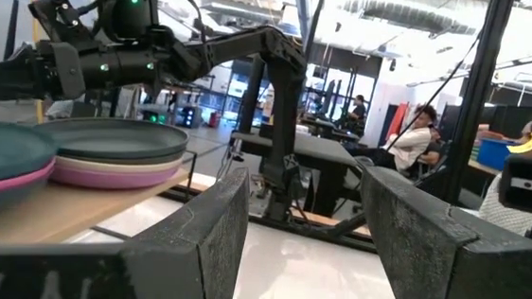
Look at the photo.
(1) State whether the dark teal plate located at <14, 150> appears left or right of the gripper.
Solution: Left, I think.
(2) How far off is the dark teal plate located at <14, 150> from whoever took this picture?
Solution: Somewhere near 292 millimeters.
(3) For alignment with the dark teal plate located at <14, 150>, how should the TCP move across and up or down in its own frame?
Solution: You'd move 264 millimeters left and 62 millimeters down.
